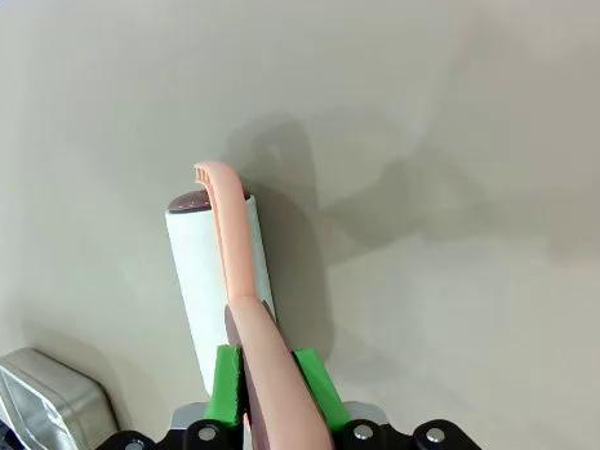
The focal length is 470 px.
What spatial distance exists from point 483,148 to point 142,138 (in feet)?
0.656

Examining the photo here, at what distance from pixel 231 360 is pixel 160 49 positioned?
192 mm

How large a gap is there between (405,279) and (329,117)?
3.25 inches

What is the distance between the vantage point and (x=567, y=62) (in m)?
0.153

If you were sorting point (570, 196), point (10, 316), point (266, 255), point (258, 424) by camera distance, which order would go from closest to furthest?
point (258, 424)
point (570, 196)
point (266, 255)
point (10, 316)

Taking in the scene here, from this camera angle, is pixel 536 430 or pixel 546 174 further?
pixel 536 430

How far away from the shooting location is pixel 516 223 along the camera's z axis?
0.180 meters

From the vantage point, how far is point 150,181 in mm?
283

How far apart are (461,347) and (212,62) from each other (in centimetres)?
19.1

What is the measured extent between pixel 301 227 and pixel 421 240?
0.063 metres

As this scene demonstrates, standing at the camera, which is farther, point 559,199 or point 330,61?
point 330,61

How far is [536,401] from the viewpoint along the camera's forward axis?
19.3 centimetres

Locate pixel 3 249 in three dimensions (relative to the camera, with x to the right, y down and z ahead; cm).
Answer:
(-32.5, 2.3, 44.0)

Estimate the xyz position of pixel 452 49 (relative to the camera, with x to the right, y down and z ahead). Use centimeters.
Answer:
(6.2, -7.2, 17.5)

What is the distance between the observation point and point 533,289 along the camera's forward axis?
183mm

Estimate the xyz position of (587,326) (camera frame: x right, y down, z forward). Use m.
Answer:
(0.125, 0.042, 0.173)

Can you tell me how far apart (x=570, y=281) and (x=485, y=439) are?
9.7 centimetres

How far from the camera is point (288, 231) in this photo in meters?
0.242

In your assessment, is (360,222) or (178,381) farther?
(178,381)

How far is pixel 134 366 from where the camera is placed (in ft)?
1.161

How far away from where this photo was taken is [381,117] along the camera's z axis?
7.84 inches

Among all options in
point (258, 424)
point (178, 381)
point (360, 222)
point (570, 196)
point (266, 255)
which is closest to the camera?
point (258, 424)

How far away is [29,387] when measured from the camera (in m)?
0.363
